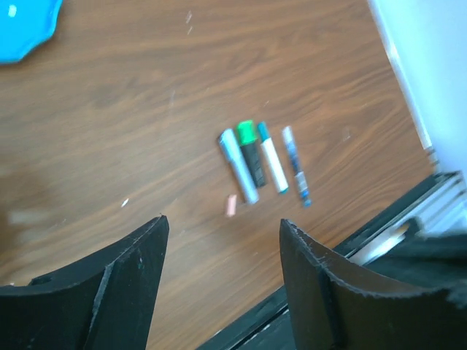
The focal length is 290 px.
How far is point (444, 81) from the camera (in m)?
0.63
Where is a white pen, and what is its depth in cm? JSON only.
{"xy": [279, 179], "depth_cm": 47.0}
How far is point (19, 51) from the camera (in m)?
0.33
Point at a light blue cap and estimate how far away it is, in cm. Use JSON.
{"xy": [263, 131], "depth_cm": 46.6}
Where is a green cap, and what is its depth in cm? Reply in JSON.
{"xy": [245, 129], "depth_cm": 44.3}
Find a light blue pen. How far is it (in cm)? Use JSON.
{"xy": [228, 141], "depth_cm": 42.7}
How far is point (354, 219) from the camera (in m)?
0.54
